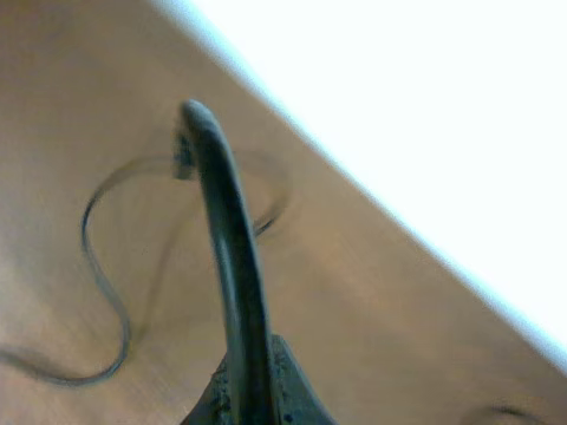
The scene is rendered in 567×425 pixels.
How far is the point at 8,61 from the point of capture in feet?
1.772

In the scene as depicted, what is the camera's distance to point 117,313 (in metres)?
0.453

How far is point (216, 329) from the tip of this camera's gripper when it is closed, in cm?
40.2

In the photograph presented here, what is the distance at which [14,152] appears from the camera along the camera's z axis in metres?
0.494

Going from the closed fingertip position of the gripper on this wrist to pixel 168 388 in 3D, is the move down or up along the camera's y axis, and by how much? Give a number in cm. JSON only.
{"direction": "down", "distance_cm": 17.1}

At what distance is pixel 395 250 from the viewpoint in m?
0.570

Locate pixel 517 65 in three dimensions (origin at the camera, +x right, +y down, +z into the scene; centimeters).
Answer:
(19.9, -12.5, 33.6)

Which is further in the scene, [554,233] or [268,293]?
[268,293]

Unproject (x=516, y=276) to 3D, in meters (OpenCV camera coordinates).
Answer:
(0.297, 0.082, 0.504)

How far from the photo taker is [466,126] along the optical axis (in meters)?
0.408

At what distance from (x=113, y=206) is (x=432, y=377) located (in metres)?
0.480

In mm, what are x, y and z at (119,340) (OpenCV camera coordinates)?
(-194, 152, 443)

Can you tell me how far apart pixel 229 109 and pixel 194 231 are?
0.208m

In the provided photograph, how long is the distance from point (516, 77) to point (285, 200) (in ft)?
1.023

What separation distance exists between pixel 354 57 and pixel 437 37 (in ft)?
0.335

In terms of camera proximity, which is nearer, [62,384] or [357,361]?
[62,384]

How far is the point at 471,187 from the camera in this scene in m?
0.456

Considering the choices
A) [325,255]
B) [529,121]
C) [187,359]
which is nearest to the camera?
[529,121]

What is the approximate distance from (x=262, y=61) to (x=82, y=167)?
0.296 metres

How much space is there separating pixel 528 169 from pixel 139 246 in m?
0.449

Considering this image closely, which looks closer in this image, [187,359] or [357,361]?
[187,359]

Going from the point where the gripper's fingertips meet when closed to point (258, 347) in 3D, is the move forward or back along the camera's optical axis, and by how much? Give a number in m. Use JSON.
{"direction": "back", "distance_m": 0.020}

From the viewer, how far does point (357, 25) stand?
414mm

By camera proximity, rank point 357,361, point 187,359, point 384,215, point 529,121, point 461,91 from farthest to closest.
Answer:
point 384,215
point 357,361
point 187,359
point 461,91
point 529,121

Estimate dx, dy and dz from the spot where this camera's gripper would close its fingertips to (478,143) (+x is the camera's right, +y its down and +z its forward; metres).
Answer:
(0.210, -0.107, 0.317)

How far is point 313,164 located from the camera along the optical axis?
0.592m

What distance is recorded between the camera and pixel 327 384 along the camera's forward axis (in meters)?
0.480
